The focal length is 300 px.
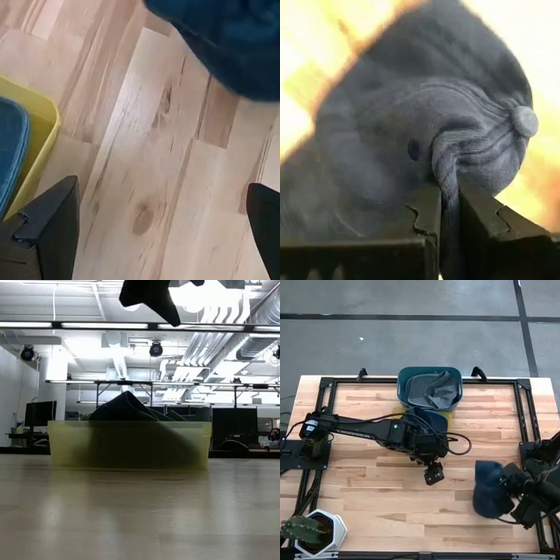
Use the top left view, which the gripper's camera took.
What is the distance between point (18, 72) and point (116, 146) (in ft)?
0.406

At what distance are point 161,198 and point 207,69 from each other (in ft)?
0.505

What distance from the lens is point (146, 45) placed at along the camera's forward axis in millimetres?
334

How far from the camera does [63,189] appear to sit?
3.55 inches

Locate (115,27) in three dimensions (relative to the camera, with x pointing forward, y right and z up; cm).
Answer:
(33.2, -2.6, 12.5)

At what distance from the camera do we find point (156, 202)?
0.310 m

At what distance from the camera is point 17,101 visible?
269mm

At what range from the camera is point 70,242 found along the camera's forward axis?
0.088 metres

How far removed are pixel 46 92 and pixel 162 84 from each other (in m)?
0.122

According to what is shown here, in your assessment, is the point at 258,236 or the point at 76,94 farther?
the point at 76,94

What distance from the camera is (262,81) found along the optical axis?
303 millimetres

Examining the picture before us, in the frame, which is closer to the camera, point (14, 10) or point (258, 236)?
point (258, 236)

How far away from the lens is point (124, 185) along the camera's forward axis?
12.12 inches

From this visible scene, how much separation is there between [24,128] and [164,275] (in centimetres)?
19.8

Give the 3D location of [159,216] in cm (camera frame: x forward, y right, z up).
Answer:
(30.8, 2.1, -8.0)

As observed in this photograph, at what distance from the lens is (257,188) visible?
0.338 feet

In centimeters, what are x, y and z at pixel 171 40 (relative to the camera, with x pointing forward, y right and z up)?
(34.0, 3.6, 11.3)

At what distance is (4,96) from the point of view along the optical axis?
0.894 ft

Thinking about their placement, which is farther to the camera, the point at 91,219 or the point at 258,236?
the point at 91,219

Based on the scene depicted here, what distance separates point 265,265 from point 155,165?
0.727ft
